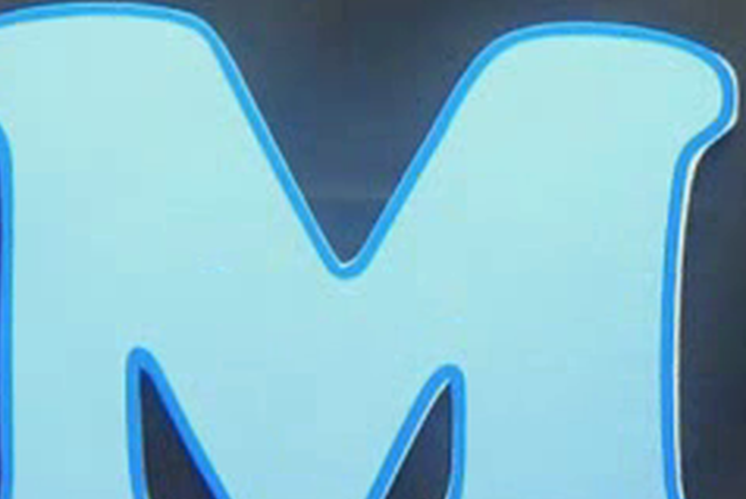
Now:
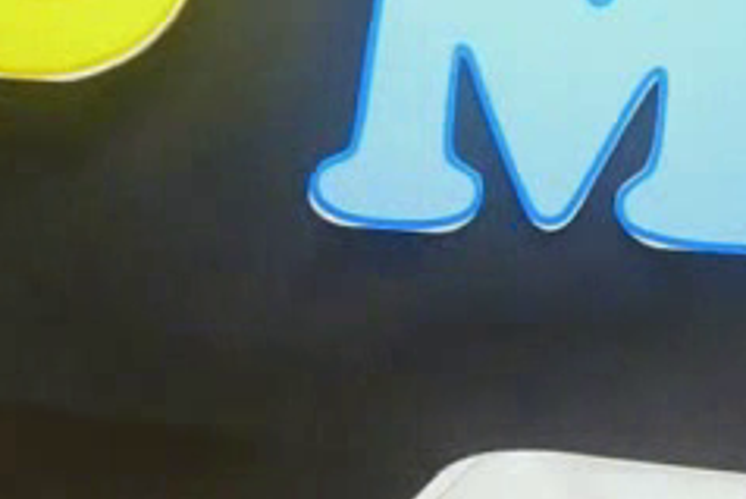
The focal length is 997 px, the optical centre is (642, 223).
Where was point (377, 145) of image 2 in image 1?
[37, 497]
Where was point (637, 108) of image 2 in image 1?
[421, 426]
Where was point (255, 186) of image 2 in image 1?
out of view
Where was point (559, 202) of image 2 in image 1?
out of view
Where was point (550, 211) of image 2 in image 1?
out of view
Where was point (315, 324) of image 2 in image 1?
out of view
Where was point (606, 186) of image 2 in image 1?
out of view
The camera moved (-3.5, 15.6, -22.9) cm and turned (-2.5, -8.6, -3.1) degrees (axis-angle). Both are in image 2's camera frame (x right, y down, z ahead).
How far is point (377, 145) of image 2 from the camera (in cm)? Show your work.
Match in image 1: (37, 497)
Lens distortion: too large to triangulate
Depth ~ 62.4 cm
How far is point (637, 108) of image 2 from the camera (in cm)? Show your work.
Match in image 1: (421, 426)
Lens distortion: too large to triangulate
Depth ~ 63.9 cm
